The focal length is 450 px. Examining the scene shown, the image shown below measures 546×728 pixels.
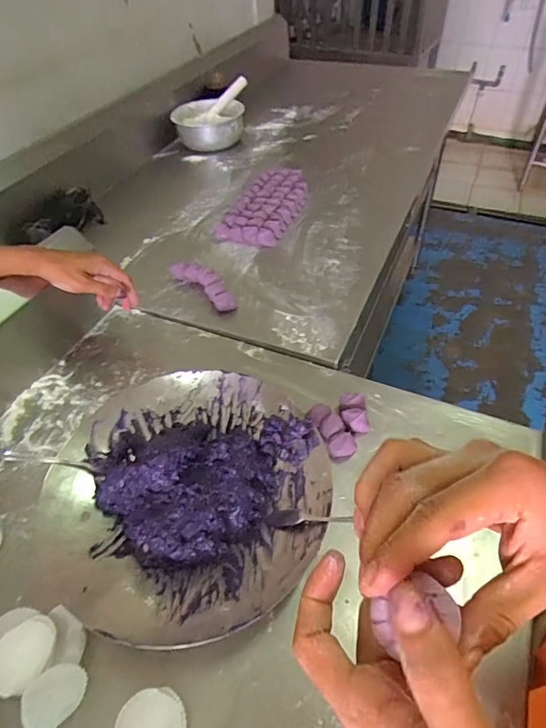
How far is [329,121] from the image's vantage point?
4.565 ft

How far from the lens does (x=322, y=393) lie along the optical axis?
0.670 meters

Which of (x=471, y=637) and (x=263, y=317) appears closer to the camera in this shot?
(x=471, y=637)

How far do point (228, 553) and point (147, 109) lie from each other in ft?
4.434

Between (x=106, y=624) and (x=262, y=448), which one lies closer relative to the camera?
(x=106, y=624)

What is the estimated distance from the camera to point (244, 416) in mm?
589

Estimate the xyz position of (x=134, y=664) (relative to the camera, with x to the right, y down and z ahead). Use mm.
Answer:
(-130, 282, 423)

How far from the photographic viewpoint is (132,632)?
407mm

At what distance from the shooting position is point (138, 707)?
1.309 feet

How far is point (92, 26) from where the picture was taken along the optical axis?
1466 millimetres

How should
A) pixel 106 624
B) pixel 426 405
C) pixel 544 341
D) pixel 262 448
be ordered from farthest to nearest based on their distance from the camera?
1. pixel 544 341
2. pixel 426 405
3. pixel 262 448
4. pixel 106 624

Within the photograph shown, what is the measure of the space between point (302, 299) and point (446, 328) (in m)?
1.550

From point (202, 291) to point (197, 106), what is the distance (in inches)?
30.30

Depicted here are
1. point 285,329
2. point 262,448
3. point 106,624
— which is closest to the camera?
point 106,624

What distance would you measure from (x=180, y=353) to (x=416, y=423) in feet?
1.224

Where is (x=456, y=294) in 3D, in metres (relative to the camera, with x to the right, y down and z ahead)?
(0.946, -0.356, 2.323)

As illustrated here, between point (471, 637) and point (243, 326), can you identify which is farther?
point (243, 326)

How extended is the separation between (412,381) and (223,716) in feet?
5.048

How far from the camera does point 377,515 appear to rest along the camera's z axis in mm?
213

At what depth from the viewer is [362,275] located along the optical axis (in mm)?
841

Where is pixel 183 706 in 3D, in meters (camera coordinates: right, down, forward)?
(-0.081, 0.307, 0.404)

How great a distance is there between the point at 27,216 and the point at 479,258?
7.936 feet

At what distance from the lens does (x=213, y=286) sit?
0.763 m
